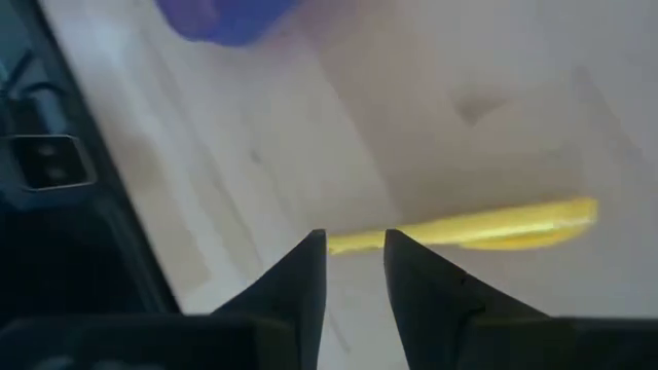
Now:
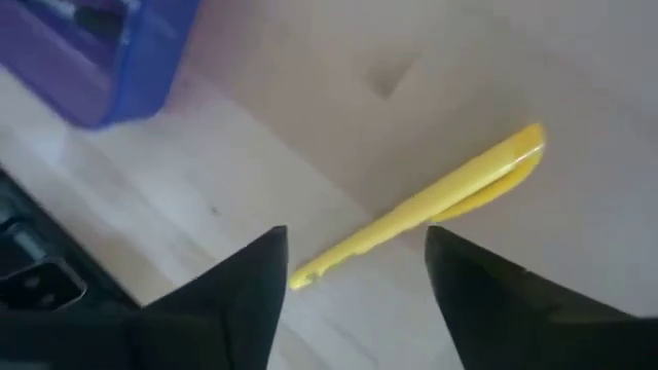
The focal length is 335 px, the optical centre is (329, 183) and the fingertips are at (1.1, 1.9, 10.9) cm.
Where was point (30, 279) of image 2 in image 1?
[44, 147]
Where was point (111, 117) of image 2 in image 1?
[210, 35]
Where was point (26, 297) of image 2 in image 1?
[35, 162]
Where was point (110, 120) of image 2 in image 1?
[204, 38]
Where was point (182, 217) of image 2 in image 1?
[218, 150]
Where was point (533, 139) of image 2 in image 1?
[584, 212]
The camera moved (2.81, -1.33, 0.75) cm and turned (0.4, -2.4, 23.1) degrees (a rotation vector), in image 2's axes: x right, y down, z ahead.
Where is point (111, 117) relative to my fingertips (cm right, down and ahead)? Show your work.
Match in image 1: (210, 35)
Lens distortion: small
Without the rotation = (210, 35) rotated by (-0.4, 2.4, -23.1) degrees = (179, 95)
Disparity in x = 179 - 111 = 68 px
Pixels from centre = 179 - 329 = -150 px
Depth = (focal length × move right - pixels from centre × move ahead) / disparity = (335 × 2.81 - (-150) × 0.75) / 68 = (941.35 - (-112.5)) / 68 = 1053.85 / 68 = 15.5 cm
Right of the camera = (x - centre x) × depth / focal length = (111 - 329) × 15.5 / 335 = -10.1 cm
Down from the camera = (y - centre y) × depth / focal length = (117 - 183) × 15.5 / 335 = -3.1 cm
Offset = (right, down, depth) - fingertips = (-10.1, -3.1, 15.5) - (1.1, 1.9, 10.9) = (-11.2, -5.0, 4.6) cm
Is that point where the fingertips would close? no
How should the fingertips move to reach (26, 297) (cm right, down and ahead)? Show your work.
Match in image 1: (35, 162)
Lens distortion: small
Without the rotation = (35, 162) rotated by (-0.4, 2.4, -23.1) degrees = (74, 275)
Disparity in x = 74 - 26 = 48 px
Pixels from centre = 74 - 329 = -255 px
Depth = (focal length × move right - pixels from centre × move ahead) / disparity = (335 × 2.81 - (-255) × 0.75) / 48 = (941.35 - (-191.25)) / 48 = 1132.6 / 48 = 23.6 cm
Right of the camera ≈ -21.6 cm
Down from the camera ≈ 8.1 cm
Offset = (right, down, depth) - fingertips = (-21.6, 8.1, 23.6) - (1.1, 1.9, 10.9) = (-22.7, 6.2, 12.7) cm
Is that point where the fingertips would close? no
